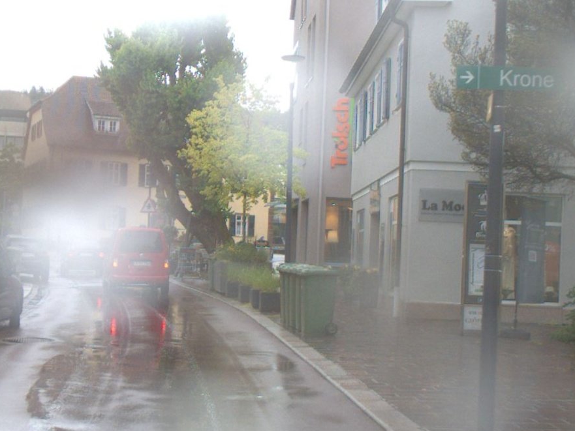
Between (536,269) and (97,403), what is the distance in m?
11.1

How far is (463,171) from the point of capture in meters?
21.8

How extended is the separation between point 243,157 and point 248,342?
45.4ft

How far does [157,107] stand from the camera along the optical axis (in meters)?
37.5

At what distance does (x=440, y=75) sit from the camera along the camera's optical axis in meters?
21.8

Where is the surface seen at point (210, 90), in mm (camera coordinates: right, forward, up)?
(-2721, 37151, 4211)

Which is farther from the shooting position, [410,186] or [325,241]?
[325,241]

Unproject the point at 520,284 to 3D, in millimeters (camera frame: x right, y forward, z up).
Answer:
(4040, 18739, -1152)

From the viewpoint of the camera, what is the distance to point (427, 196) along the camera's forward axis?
2177 centimetres

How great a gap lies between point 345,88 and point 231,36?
8.46 m

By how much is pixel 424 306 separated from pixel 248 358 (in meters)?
8.43

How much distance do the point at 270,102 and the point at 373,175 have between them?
13.3 ft

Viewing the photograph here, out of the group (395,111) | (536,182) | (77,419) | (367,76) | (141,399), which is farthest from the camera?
(367,76)

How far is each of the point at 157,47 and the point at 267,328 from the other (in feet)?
66.7

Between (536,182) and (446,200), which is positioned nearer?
(536,182)

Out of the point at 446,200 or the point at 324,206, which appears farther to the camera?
the point at 324,206

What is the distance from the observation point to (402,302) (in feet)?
72.7

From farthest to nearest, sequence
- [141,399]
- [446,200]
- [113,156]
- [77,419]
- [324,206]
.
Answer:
[113,156] → [324,206] → [446,200] → [141,399] → [77,419]

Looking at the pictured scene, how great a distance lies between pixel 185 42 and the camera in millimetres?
39845

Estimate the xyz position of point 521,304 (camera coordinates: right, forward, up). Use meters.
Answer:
(4.70, 21.74, -1.71)

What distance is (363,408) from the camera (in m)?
9.91

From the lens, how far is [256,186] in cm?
2982

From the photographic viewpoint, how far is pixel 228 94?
3050cm
